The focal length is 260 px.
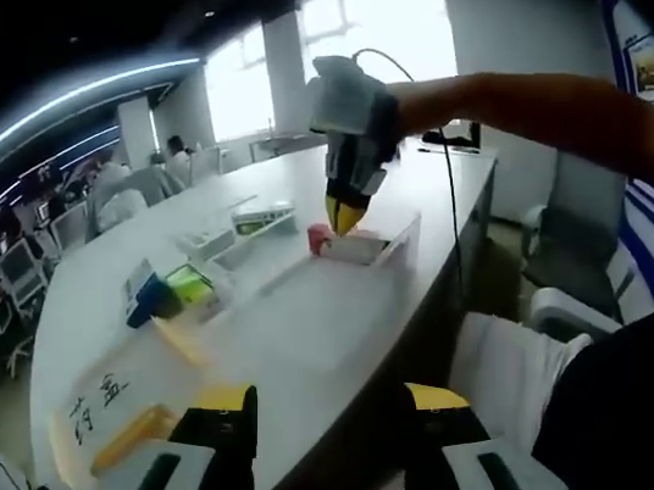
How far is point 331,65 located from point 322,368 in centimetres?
25.5

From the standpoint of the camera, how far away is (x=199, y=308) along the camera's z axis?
27.9 centimetres

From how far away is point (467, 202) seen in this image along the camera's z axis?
1.729ft

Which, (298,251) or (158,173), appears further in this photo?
(158,173)

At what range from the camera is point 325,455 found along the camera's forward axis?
0.15 metres

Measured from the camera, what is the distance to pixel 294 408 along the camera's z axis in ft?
0.57

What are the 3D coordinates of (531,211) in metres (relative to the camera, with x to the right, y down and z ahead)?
(0.916, -0.177, 0.888)

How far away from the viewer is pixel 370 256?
13.49 inches

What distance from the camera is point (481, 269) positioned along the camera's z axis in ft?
4.51

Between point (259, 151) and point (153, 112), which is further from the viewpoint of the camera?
point (153, 112)

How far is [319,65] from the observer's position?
17.1cm

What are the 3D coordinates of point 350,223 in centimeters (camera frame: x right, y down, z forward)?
(2.8, -2.5, 30.5)

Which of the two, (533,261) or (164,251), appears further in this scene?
(533,261)

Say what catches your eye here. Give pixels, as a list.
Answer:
- desk [81,312]

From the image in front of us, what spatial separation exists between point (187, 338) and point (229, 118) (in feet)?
12.45

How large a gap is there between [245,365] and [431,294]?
221 millimetres

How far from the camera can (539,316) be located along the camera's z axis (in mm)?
339

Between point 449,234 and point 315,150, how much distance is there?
50.51 inches
